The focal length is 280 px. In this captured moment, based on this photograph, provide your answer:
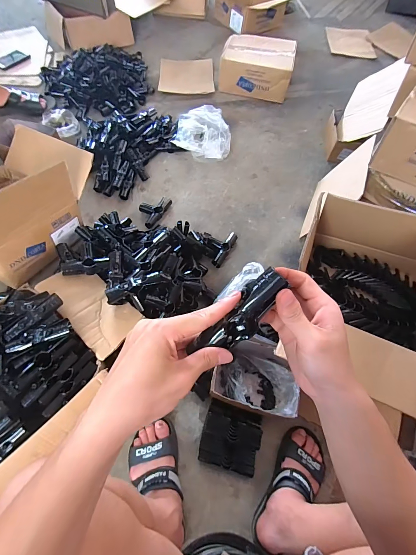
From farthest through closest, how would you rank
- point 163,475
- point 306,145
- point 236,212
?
point 306,145 > point 236,212 > point 163,475

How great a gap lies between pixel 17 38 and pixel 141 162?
47.92 inches

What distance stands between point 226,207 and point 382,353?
687mm

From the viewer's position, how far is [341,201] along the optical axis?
742mm

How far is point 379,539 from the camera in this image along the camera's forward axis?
29.3cm

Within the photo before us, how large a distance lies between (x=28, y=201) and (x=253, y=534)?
92.7 centimetres

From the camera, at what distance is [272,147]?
4.088 ft

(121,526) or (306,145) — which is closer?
(121,526)

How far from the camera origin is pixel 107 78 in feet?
4.108

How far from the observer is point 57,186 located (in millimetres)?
749

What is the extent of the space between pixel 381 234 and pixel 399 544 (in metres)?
0.663

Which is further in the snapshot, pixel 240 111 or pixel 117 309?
pixel 240 111

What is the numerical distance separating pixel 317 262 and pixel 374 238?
0.158 m

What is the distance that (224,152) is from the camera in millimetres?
1166

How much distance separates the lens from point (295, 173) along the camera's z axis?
1179mm

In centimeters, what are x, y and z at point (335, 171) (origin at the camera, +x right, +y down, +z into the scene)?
(46.0, -38.1, 100.8)

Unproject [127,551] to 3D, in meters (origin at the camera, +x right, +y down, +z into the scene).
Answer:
(-0.091, 0.310, 0.317)

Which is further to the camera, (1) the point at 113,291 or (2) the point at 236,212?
(2) the point at 236,212

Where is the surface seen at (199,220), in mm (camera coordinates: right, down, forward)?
(-32, -203, 1000)

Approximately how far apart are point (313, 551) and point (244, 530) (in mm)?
199

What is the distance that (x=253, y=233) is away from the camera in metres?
0.982

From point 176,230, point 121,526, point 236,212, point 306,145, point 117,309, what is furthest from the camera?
point 306,145

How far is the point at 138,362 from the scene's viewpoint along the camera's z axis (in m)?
0.238
